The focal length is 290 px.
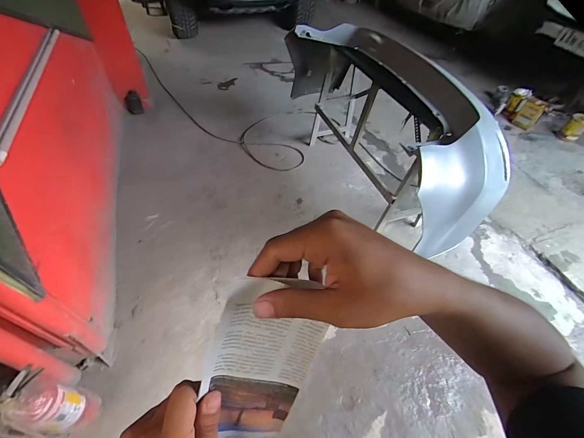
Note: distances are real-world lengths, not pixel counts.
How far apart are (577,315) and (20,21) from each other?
299.2 cm

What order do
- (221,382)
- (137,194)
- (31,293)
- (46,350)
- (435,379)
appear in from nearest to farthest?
(221,382), (31,293), (46,350), (435,379), (137,194)

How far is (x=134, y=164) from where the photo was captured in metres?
2.315

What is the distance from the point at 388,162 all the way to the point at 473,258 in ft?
3.150

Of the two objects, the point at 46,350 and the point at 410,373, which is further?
the point at 410,373

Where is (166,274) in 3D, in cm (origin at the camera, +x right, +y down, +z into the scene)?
(-79.6, 34.9, 182.7)

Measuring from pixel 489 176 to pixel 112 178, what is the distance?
226.0 centimetres

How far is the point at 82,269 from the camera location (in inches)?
55.08

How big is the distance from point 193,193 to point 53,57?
1.113 meters

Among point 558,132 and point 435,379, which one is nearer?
point 435,379

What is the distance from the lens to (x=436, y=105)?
1.226 m

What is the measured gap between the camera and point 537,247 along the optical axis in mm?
1478

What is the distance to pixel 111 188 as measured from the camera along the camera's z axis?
1.993m

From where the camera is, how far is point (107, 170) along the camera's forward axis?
6.457 ft

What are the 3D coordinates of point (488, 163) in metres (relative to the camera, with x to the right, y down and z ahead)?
(0.712, -0.204, 1.046)

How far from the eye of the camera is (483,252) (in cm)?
165.3

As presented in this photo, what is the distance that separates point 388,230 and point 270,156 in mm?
1146

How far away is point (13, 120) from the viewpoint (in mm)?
1046

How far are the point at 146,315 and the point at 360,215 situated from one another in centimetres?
152.1

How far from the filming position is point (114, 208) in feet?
6.436

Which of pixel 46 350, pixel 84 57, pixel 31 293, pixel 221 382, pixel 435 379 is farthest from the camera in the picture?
pixel 84 57

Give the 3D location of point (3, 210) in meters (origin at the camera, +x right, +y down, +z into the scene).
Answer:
(-0.910, -0.027, 0.906)

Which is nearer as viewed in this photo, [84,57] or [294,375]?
[294,375]
